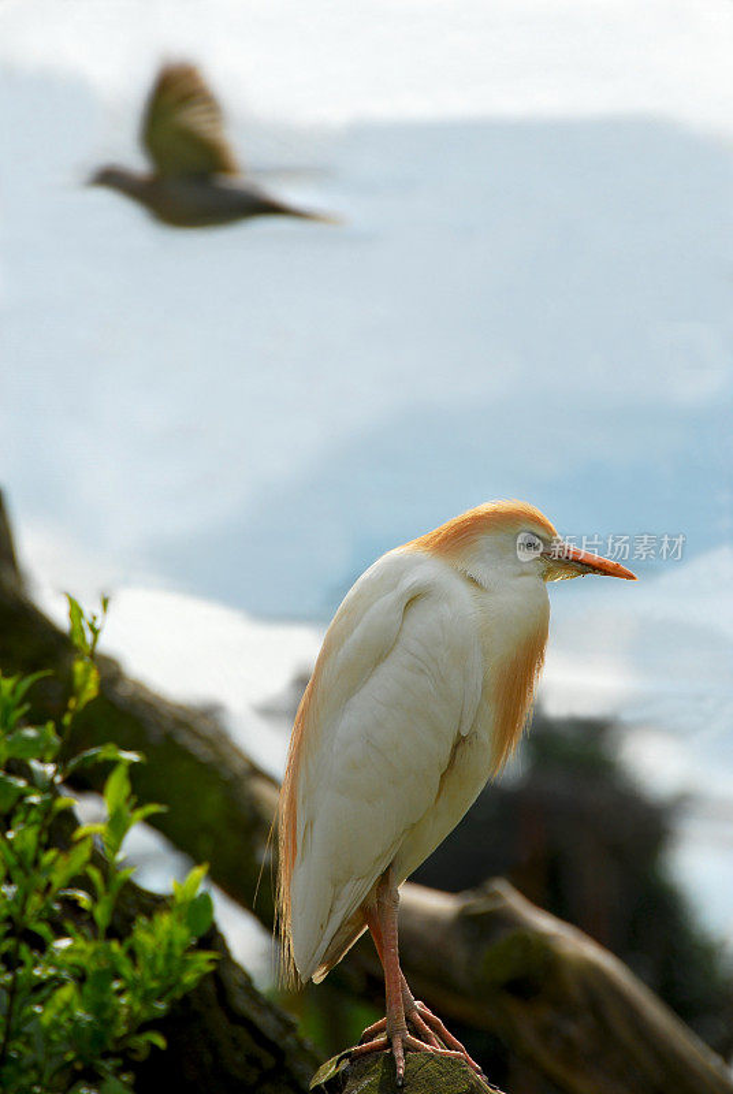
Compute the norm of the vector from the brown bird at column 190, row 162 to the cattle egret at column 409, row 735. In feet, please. about 3.4 ft
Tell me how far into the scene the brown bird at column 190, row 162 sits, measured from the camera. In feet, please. about 6.2 ft
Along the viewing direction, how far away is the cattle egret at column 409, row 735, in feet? about 3.5 ft
